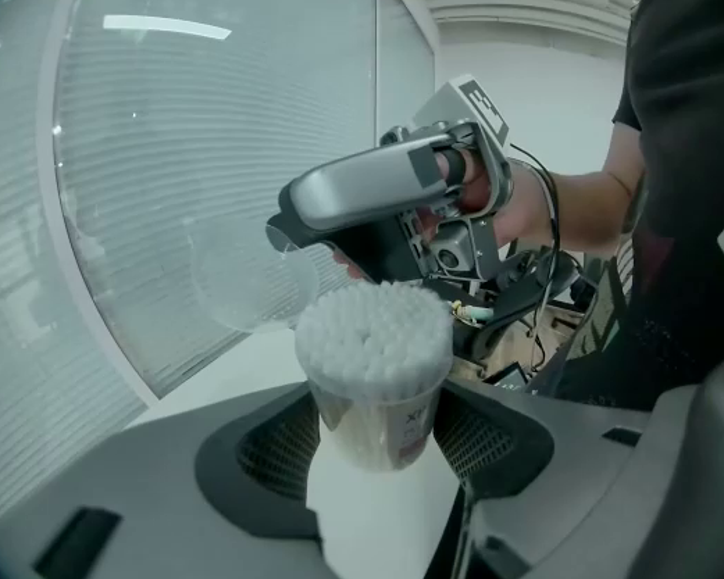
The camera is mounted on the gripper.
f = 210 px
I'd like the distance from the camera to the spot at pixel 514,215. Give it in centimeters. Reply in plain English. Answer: The range from the camera to the spot at pixel 514,215 is 13.8 centimeters.
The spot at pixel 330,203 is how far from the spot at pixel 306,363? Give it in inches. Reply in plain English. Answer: A string stretched from the spot at pixel 306,363 to the spot at pixel 330,203 would measure 2.4 inches.
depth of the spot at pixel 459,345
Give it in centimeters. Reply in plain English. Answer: Measured from the camera, the spot at pixel 459,345 is 94.1 centimeters away.
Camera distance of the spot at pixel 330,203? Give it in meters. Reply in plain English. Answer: Seen from the camera, the spot at pixel 330,203 lies at a depth of 0.081 meters.
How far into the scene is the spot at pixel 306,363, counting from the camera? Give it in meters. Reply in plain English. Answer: The z-distance from the camera to the spot at pixel 306,363 is 0.063 meters.
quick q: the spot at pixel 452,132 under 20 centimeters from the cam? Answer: yes
